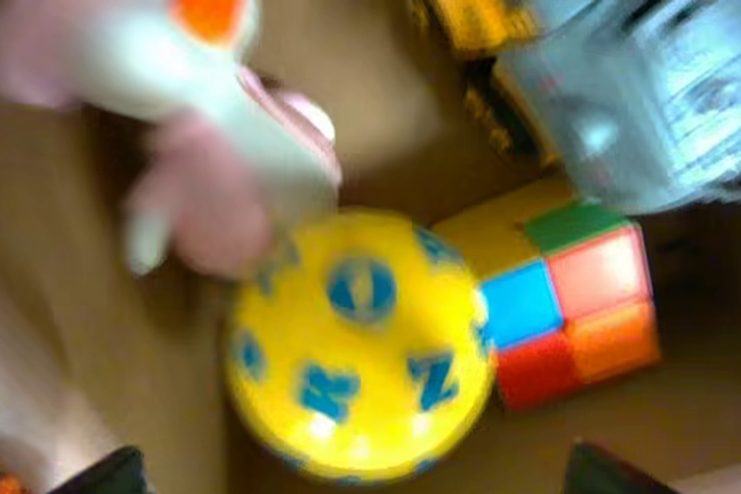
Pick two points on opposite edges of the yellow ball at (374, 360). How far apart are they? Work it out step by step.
Physical span: about 7.2 cm
Edges: (268, 261), (459, 440)
Span in the image = sqrt((459 - 268)^2 + (440 - 261)^2) = 262 px
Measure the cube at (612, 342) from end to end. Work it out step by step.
Physical span: about 2.5 cm
Edges: (573, 354), (656, 329)
Span in the image = sqrt((656 - 573)^2 + (354 - 329)^2) = 87 px
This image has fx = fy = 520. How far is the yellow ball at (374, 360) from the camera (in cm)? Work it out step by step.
Distance = focal length * physical span / span in the image = 520 * 7.2 / 262 = 14.3 cm
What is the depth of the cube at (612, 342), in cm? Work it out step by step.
Distance = focal length * physical span / span in the image = 520 * 2.5 / 87 = 14.9 cm
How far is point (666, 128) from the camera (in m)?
0.106
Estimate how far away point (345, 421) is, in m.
0.137
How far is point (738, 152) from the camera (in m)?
0.110
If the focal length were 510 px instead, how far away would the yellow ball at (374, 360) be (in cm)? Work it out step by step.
Distance = focal length * physical span / span in the image = 510 * 7.2 / 262 = 14.0 cm
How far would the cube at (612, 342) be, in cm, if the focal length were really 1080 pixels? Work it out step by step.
Distance = focal length * physical span / span in the image = 1080 * 2.5 / 87 = 31.0 cm
